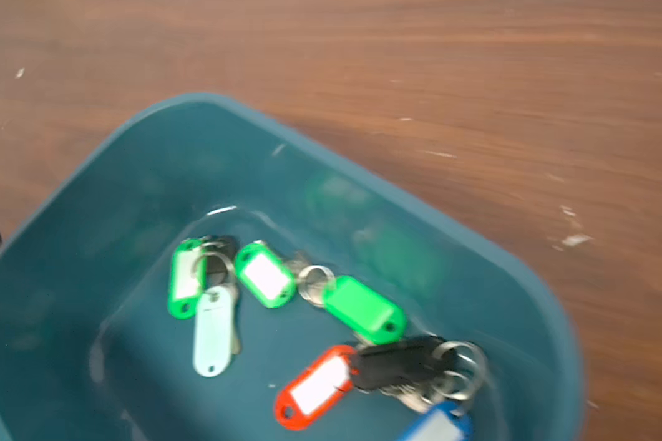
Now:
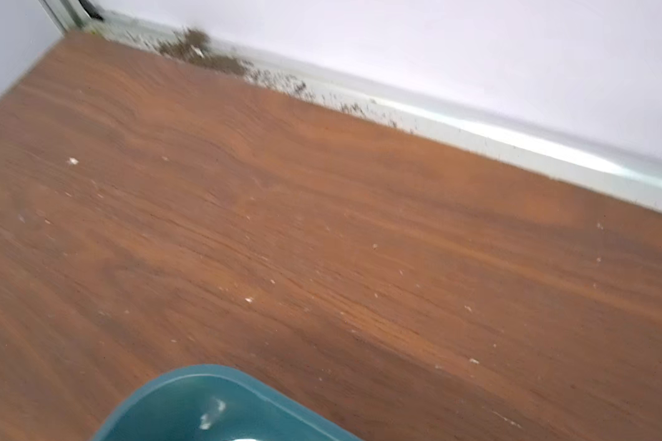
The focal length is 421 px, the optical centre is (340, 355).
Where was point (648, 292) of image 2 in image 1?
[560, 23]
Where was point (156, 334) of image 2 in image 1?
hidden
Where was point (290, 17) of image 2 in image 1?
out of view
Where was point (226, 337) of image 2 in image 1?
hidden
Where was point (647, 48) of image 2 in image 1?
out of view
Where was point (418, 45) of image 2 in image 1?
out of view
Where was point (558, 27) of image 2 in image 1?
out of view
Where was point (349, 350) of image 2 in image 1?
hidden
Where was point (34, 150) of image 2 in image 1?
out of view
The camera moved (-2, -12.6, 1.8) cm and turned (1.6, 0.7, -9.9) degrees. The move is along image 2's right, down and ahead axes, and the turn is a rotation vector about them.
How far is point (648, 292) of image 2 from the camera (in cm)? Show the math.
Same point in image 1: (560, 23)
Lens distortion: small, but non-square pixels can throw off triangulation
Depth ~ 25.3 cm
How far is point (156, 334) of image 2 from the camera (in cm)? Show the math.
Same point in image 1: hidden, so can't triangulate
Depth ~ 30.1 cm
